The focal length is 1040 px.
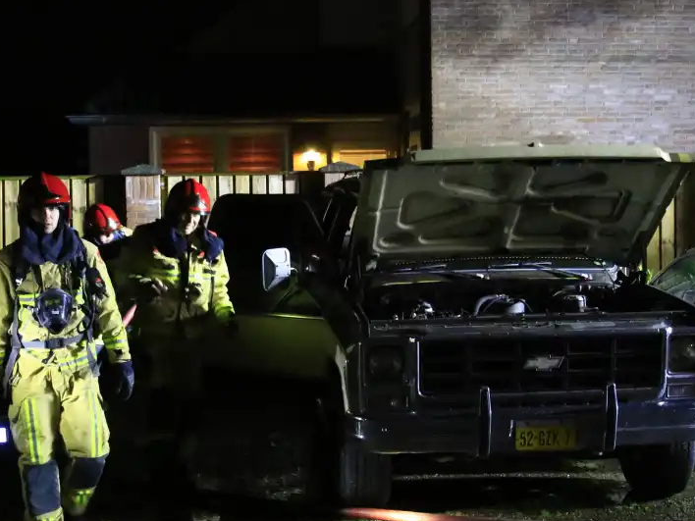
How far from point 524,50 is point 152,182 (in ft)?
16.2

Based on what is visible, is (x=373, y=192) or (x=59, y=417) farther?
(x=373, y=192)

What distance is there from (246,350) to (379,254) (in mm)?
1512

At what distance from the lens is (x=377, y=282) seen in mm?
6297

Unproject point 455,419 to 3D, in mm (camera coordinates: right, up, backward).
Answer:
(548, -804, -5268)

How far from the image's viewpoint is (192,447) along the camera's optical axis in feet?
24.2

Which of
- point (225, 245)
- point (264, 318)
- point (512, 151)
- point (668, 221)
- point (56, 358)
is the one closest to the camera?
point (56, 358)

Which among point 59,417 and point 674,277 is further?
point 674,277

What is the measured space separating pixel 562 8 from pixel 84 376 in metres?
9.60

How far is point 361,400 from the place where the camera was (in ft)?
17.2

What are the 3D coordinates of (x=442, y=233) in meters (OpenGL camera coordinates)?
(0.59, 0.17, -6.52)

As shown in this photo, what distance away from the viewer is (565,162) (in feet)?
19.1

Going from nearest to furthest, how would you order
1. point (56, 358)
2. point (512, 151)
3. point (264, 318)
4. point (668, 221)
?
point (56, 358) < point (512, 151) < point (264, 318) < point (668, 221)

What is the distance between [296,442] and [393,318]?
2070mm

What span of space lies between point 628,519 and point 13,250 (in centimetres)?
352

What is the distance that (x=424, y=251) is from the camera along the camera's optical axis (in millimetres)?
6576

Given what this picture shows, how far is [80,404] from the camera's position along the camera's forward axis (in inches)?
192

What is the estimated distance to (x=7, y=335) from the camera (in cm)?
482

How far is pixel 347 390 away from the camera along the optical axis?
5.36 metres

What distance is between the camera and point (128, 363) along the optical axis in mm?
5196

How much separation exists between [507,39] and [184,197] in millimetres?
7237

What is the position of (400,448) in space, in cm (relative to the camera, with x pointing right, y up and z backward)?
(27, -95, -523)

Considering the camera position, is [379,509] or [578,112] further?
[578,112]
